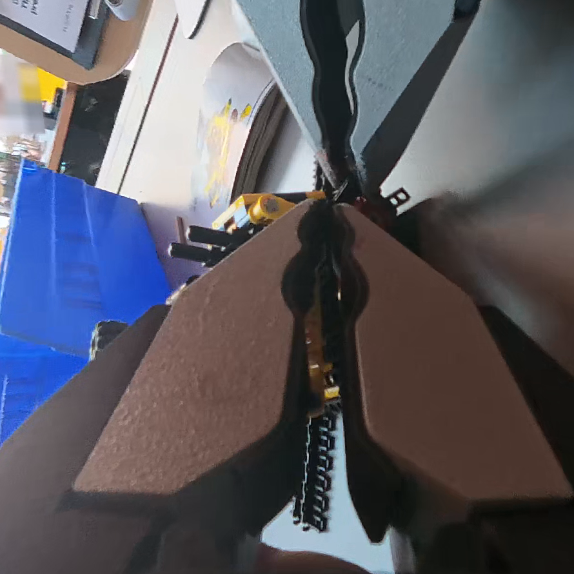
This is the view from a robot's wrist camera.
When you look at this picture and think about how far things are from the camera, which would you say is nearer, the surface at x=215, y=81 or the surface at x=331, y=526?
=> surface at x=331, y=526
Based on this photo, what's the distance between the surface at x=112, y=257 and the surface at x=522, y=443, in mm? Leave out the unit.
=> 347
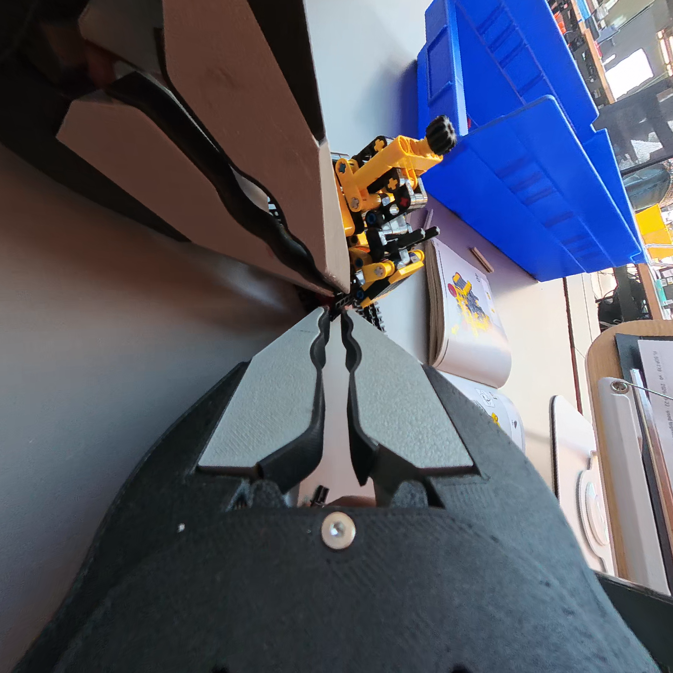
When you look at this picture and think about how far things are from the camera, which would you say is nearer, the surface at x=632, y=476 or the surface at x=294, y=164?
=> surface at x=294, y=164
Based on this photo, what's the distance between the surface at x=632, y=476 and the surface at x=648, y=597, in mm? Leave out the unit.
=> 85
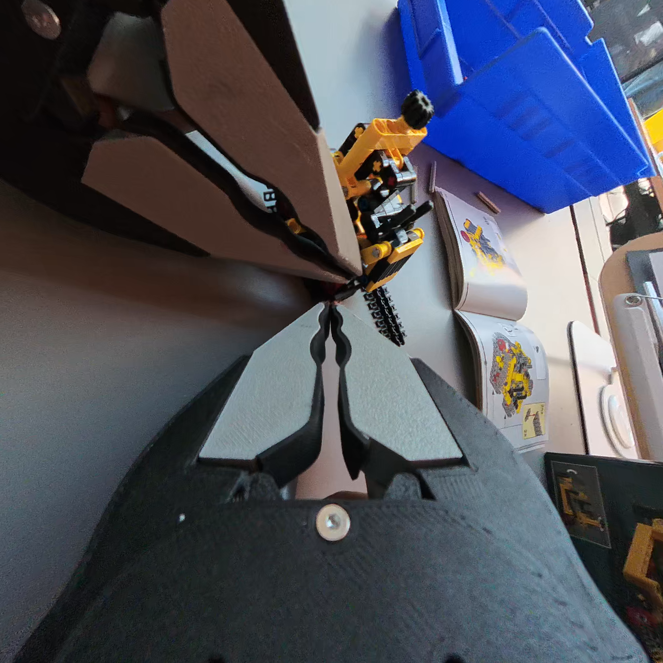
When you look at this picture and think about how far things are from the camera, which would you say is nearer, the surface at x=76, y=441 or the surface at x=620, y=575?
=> surface at x=76, y=441
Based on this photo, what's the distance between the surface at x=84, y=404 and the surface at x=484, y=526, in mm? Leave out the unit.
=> 128
